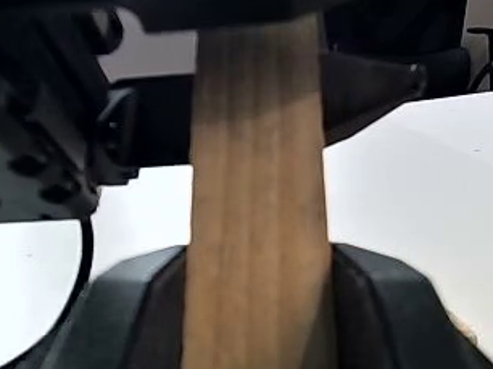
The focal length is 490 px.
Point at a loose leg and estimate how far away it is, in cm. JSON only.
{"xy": [258, 157], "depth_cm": 10.3}
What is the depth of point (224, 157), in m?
0.103
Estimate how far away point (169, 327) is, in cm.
8.4
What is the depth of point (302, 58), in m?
0.112
